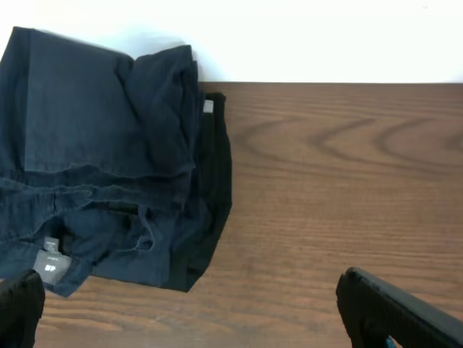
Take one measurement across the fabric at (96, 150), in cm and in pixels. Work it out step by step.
Actual size ≈ 26.6 cm
Edges: (83, 281), (107, 50)
Apparent size = √((107 − 83)² + (281 − 50)²) = 232 px
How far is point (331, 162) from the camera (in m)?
0.445
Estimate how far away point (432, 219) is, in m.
0.415
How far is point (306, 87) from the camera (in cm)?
49.0
